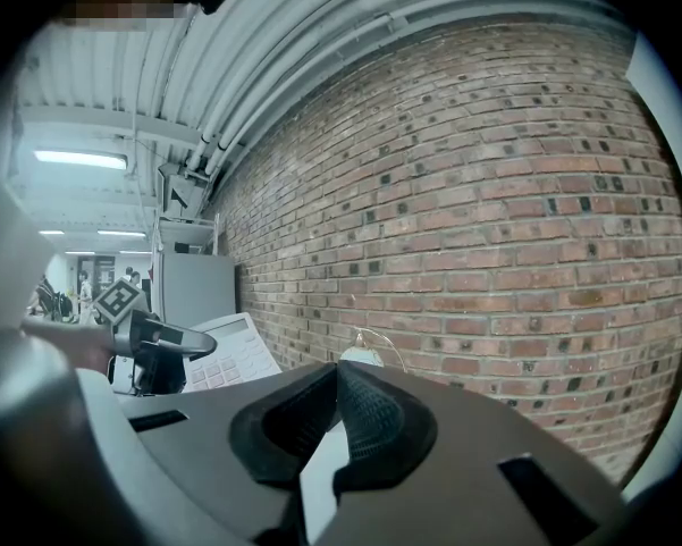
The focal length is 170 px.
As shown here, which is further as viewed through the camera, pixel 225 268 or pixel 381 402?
pixel 225 268

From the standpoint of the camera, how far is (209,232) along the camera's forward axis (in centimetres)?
156.0

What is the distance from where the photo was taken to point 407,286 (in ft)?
1.61

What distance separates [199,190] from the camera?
1.75 meters

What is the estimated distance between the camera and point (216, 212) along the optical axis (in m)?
1.88

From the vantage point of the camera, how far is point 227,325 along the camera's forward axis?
0.26m

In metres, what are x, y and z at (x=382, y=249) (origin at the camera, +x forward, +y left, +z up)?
(0.542, -0.135, 0.077)

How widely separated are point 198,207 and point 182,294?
2.08 m

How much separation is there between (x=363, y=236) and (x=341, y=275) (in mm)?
167

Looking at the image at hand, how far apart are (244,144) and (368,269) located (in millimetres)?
1891

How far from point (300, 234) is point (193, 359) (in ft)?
2.24

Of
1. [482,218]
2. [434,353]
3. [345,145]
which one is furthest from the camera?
[345,145]

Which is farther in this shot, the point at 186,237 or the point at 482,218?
the point at 186,237

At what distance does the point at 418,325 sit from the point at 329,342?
366 mm

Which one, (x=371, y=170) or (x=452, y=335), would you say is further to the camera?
(x=371, y=170)

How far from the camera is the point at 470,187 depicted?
0.38 meters

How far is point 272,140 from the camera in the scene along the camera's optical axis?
103.7 centimetres

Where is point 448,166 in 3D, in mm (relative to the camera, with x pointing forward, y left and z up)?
(409, -316, 314)

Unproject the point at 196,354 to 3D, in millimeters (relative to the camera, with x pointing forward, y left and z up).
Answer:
(182, 199, -113)

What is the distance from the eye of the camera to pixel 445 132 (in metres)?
0.40

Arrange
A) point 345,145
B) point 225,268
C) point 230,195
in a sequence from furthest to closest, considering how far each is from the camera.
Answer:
point 230,195 > point 225,268 > point 345,145

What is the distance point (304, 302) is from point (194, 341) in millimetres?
585

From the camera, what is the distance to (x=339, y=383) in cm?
9.5
